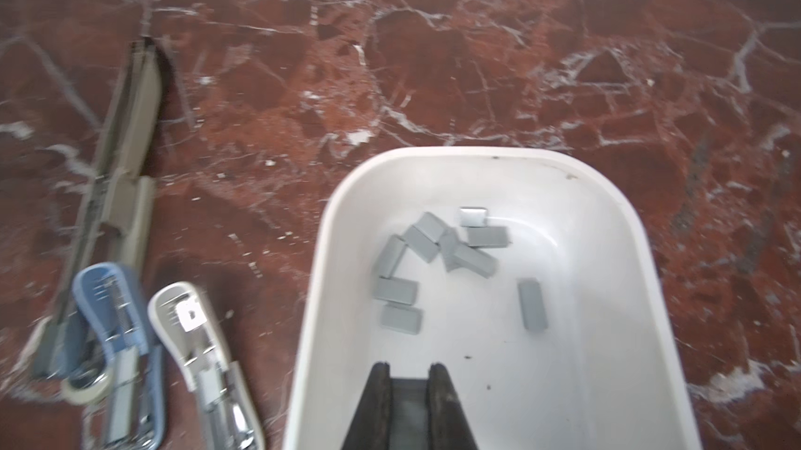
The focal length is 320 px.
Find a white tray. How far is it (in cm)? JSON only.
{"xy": [583, 408], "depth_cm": 18.0}
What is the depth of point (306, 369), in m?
0.143
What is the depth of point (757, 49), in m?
0.275
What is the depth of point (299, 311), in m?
0.218
